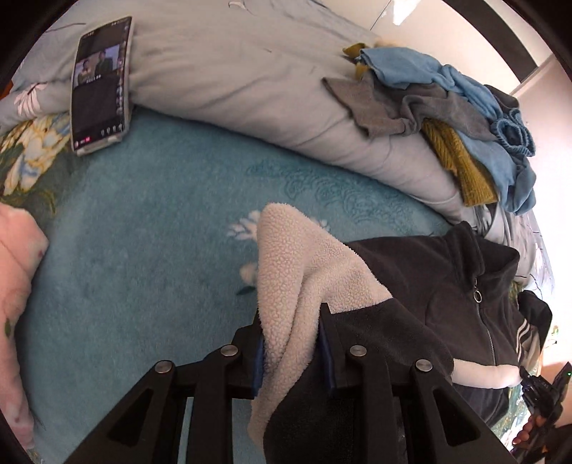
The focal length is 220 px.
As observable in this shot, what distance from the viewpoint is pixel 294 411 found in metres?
0.08

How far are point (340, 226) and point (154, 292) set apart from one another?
16.7cm

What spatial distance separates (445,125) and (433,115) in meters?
0.04

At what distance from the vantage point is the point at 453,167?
22.6 cm

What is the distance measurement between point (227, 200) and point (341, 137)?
12.5 cm

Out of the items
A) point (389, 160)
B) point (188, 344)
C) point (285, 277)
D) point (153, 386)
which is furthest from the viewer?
point (389, 160)

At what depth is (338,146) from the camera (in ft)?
0.64

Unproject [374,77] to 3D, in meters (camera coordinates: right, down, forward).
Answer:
(0.109, -0.219, 0.199)

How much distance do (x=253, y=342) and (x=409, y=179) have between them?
23.4 cm

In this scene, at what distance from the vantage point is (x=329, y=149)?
0.20 m

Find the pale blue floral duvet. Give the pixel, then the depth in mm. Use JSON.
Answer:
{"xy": [229, 71], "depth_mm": 154}

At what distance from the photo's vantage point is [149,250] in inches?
5.85

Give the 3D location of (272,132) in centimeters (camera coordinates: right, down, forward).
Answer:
(-1.5, -11.2, 18.7)

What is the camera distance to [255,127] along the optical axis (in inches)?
7.25

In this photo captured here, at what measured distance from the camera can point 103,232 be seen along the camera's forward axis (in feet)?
0.46

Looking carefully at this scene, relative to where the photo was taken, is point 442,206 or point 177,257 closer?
point 177,257

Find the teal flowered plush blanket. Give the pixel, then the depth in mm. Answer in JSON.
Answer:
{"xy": [150, 221], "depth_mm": 155}

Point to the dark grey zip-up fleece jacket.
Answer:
(422, 286)

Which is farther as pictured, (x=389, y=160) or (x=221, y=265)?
(x=389, y=160)

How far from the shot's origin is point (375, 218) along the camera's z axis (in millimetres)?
212

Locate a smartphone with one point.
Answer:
(100, 82)
